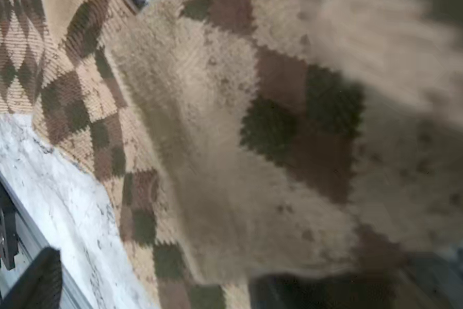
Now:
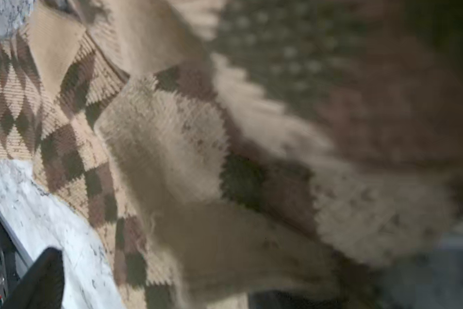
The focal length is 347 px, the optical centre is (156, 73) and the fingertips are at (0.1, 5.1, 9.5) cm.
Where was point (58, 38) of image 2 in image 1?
out of view
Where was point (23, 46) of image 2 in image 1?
out of view
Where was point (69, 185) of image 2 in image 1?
[73, 137]
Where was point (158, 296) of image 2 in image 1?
[168, 255]
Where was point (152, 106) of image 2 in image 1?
[174, 34]
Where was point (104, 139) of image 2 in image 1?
[117, 67]
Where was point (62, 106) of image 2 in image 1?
[67, 50]
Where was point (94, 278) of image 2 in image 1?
[99, 239]
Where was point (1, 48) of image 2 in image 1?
out of view
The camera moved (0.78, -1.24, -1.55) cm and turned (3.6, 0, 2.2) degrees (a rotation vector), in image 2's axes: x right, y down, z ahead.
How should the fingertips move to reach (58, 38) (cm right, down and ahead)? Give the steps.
Match in image 1: out of view, so can't triangulate
Estimated depth ≈ 16.1 cm
Right of the camera = (x − centre x) × depth ÷ focal length = (58 − 156) × 16.1 ÷ 347 = -4.5 cm
Down from the camera = (y − centre y) × depth ÷ focal length = (38 − 73) × 16.1 ÷ 347 = -1.6 cm
Offset = (right, down, depth) − fingertips = (-4.5, -1.6, 16.1) − (0.1, 5.1, 9.5) = (-4.6, -6.7, 6.6) cm
If I closed now, would that point be between the fingertips? no
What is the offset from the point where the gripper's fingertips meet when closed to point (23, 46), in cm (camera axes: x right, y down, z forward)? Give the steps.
Match in image 1: out of view, so can't triangulate
Estimated depth ≈ 20.2 cm
Right of the camera ≈ -7.7 cm
Down from the camera ≈ -1.4 cm
Offset = (right, down, depth) − fingertips = (-7.7, -1.4, 20.2) − (0.1, 5.1, 9.5) = (-7.8, -6.5, 10.7) cm
If I closed now, would that point be between the fingertips? no
